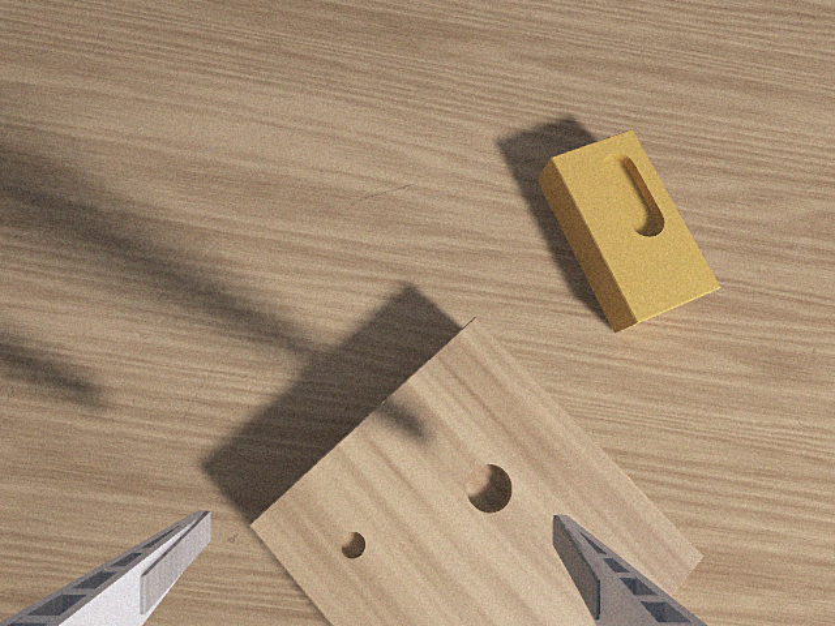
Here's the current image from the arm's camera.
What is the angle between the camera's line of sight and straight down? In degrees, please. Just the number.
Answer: 15
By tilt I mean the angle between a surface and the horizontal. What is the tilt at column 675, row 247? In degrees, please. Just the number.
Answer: 0
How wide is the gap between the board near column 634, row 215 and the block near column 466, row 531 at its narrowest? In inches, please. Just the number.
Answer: 1.9
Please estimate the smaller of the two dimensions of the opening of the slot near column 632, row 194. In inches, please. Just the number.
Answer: 0.6
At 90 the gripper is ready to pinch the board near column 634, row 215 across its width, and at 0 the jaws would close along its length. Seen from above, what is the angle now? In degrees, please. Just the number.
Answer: 67
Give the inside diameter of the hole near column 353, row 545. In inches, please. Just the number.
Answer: 0.3
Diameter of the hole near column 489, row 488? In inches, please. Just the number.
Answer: 0.7
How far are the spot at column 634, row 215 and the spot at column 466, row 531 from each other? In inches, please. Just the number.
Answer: 5.8
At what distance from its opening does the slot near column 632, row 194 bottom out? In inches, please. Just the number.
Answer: 0.2
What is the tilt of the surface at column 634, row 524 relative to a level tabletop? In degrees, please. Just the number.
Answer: 0
